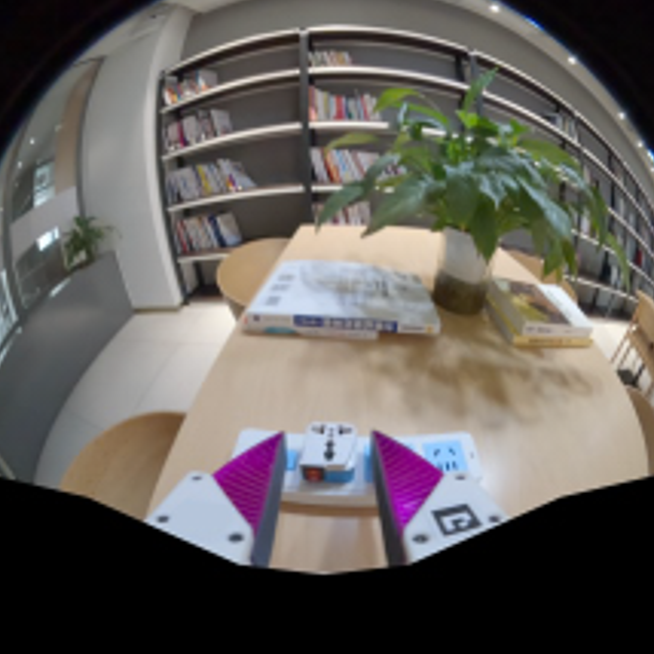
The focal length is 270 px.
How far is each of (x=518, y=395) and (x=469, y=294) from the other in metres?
0.18

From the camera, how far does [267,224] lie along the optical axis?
1.85 metres

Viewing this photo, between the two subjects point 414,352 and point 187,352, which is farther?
point 187,352

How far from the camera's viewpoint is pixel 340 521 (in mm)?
162

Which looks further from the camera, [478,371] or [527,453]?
[478,371]

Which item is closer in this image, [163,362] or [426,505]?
[426,505]

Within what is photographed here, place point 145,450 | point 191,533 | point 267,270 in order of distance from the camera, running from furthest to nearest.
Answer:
point 267,270 > point 145,450 > point 191,533

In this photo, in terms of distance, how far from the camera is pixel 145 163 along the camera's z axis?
1.23m

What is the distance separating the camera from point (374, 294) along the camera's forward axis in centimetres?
37.7

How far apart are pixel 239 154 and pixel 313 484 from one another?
202.3 cm

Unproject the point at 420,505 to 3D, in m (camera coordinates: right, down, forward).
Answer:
(0.035, 0.067, 0.079)

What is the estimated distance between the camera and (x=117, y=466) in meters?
0.23

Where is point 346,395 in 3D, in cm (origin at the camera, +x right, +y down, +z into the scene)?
(2.1, 7.1, 27.1)

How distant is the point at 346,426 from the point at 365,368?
0.431 feet

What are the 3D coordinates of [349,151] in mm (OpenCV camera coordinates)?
(154, -1168, 1492)

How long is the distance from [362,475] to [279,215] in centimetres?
190.7

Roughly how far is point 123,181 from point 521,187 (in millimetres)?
2233

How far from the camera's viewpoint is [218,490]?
8.8cm

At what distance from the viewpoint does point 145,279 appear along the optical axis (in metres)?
1.76

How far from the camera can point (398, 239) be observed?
0.71m

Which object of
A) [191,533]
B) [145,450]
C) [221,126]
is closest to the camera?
[191,533]

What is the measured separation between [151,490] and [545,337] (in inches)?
24.38

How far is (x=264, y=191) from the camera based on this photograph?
1.44 metres
